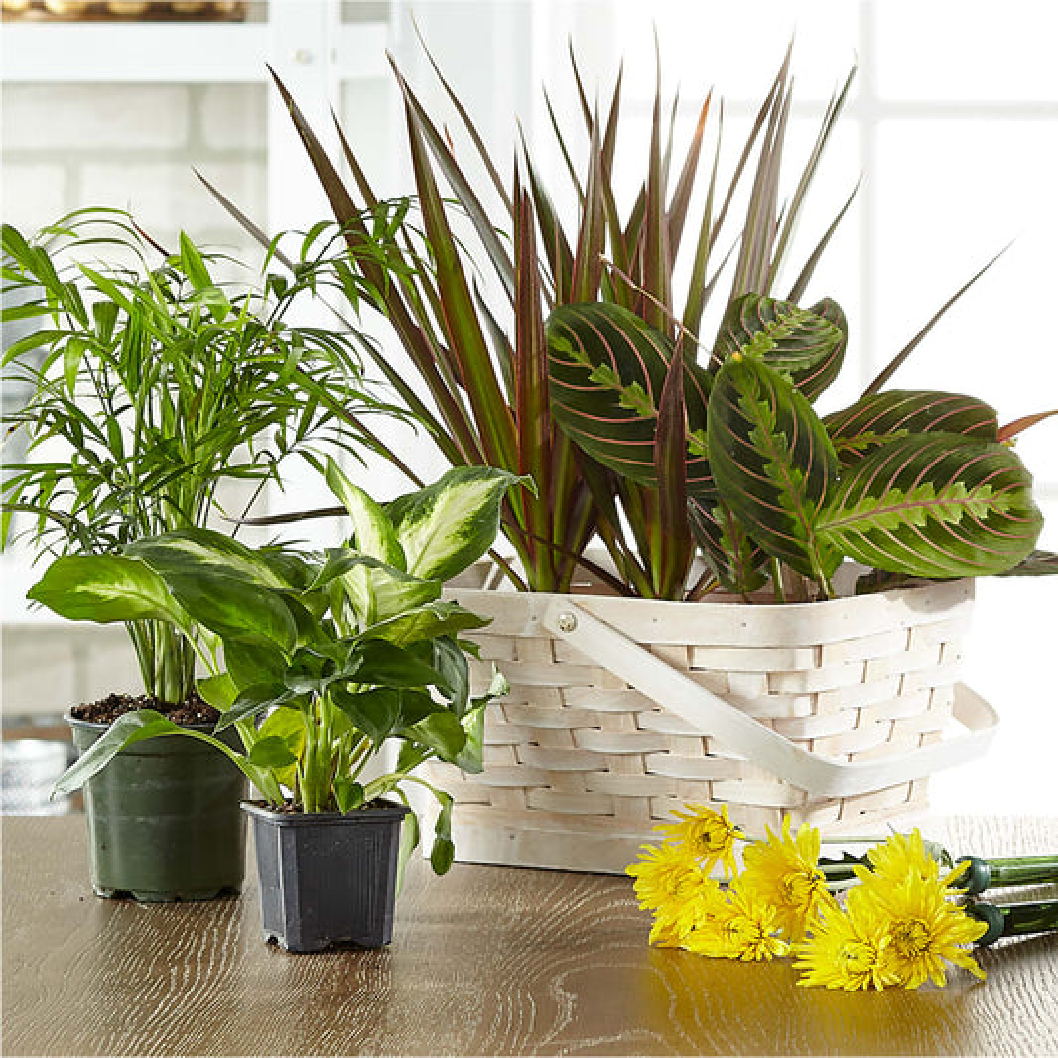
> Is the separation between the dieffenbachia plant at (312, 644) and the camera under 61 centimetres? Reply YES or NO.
NO.
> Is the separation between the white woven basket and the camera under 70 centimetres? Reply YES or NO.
NO.
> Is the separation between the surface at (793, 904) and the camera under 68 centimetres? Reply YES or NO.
NO.
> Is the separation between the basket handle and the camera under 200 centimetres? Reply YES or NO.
YES.
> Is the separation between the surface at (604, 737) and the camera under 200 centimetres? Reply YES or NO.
YES.
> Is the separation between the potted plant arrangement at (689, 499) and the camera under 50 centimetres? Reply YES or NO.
NO.
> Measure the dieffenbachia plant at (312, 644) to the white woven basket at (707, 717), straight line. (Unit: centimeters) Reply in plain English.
About 22.3 centimetres apart.
